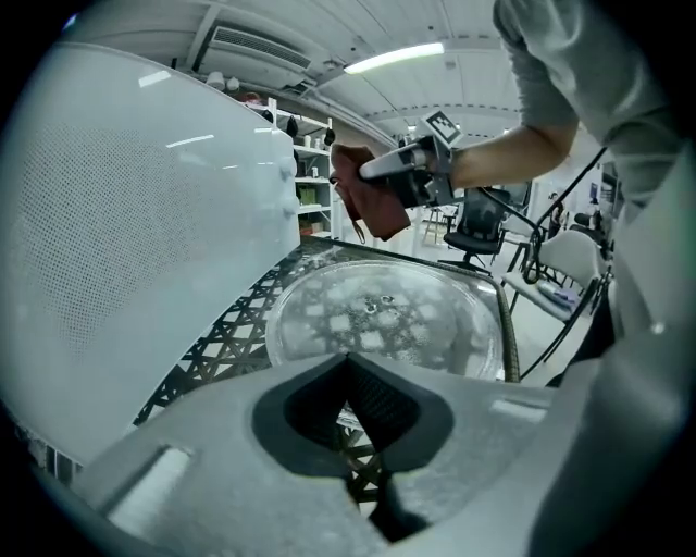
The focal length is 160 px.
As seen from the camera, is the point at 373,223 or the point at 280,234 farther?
the point at 280,234

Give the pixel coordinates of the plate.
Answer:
(381, 316)

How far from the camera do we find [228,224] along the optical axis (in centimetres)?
17.6

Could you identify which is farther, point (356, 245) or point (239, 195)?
point (356, 245)

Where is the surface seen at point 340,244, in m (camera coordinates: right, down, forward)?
(-0.016, -0.084, 0.432)

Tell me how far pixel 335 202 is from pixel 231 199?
2.62 meters

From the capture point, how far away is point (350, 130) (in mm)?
3046

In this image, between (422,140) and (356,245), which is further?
(356,245)

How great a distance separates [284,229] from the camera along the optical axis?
0.996 ft

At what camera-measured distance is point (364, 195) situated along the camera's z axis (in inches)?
8.46

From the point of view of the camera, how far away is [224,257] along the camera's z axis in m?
0.18

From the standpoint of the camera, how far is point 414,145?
0.19m

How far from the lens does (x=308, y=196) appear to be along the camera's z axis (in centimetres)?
231.9

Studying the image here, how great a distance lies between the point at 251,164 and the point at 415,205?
271mm

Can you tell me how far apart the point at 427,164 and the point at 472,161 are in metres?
0.09

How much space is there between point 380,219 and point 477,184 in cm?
20.5

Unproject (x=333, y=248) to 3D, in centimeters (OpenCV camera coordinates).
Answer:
(-3.4, -6.8, 40.9)

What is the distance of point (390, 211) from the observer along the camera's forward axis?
224mm
